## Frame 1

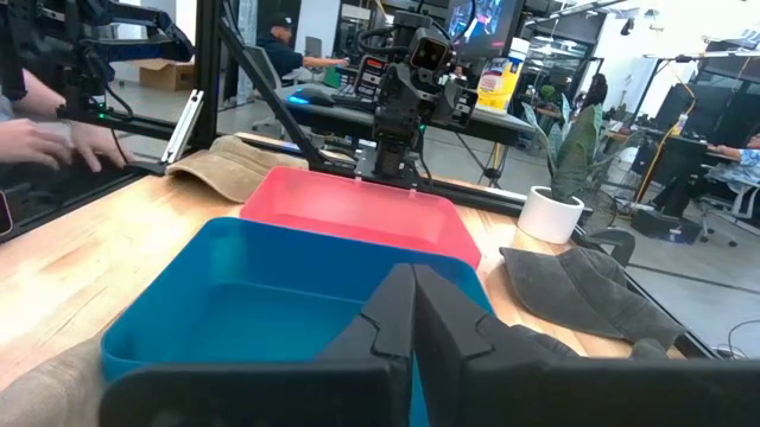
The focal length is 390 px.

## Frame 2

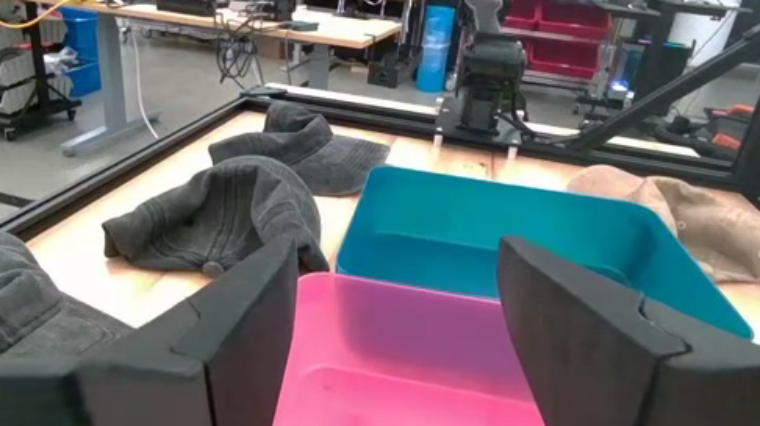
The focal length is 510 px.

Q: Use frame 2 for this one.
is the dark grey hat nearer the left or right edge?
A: Left
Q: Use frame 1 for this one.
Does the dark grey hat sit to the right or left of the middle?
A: Right
